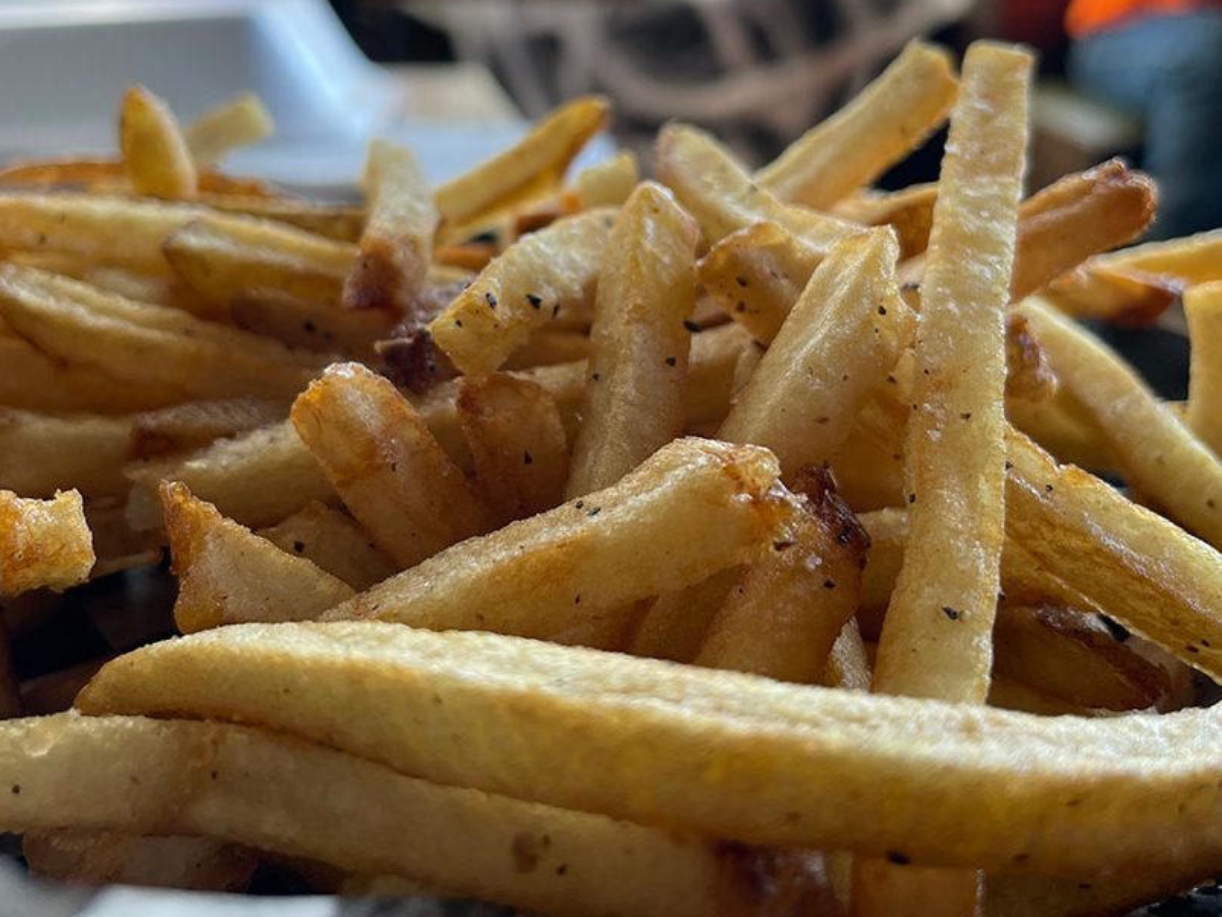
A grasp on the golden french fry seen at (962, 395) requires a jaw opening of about 0.8 centimetres.
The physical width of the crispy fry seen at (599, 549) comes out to 1.1 centimetres.
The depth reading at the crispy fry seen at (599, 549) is 18.3 centimetres.
